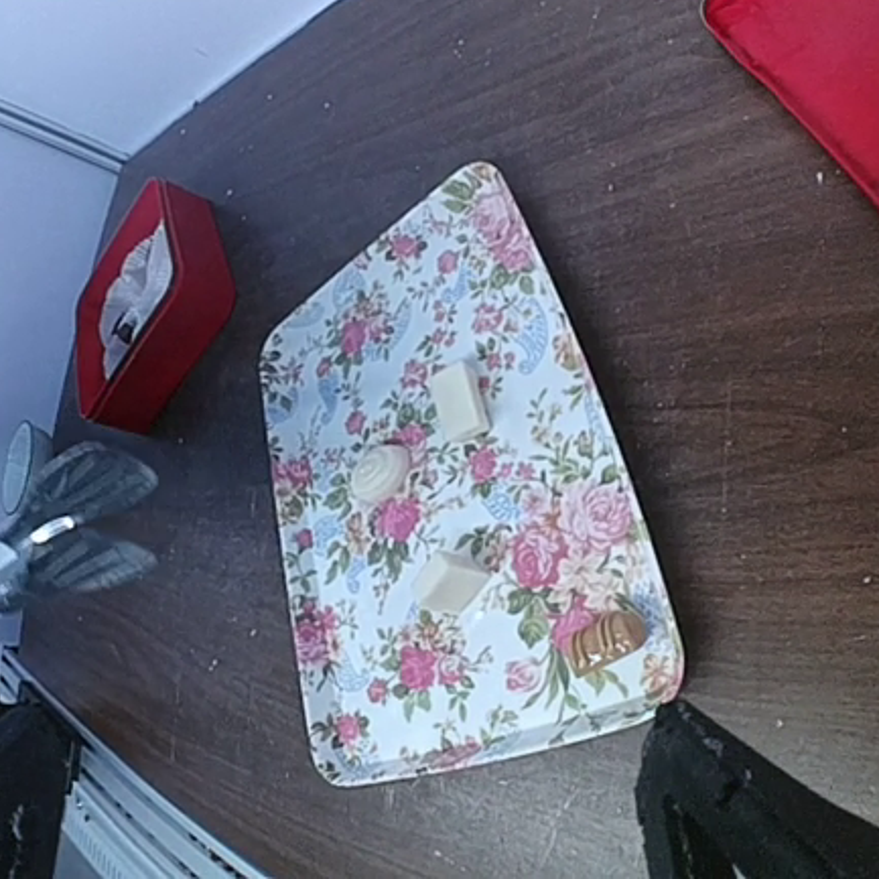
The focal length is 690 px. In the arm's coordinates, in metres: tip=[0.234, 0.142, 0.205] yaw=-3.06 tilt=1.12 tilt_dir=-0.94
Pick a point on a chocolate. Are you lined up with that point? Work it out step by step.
Chocolate: at (459, 398)
Where the gripper would land, going straight down: (733, 689)
Error right in the image ≈ -0.101 m
Error up in the image ≈ 0.149 m
Image right, in the arm's axes = (cos(yaw), sin(yaw)) = (cos(-3.06), sin(-3.06)) = (-0.997, -0.082)
Image up, in the arm's axes = (-sin(yaw), cos(yaw)) = (0.082, -0.997)
Move = error right × image right + error up × image up = -0.101 × (-0.997, -0.082) + 0.149 × (0.082, -0.997) = (0.113, -0.140) m
New position = tip + move = (0.234, 0.142) + (0.113, -0.140) = (0.347, 0.002) m
Distance to move = √(0.113² + (-0.140)²) = 0.180 m
Lined up (within 0.02 m)? 0.180 ≥ 0.02, so no
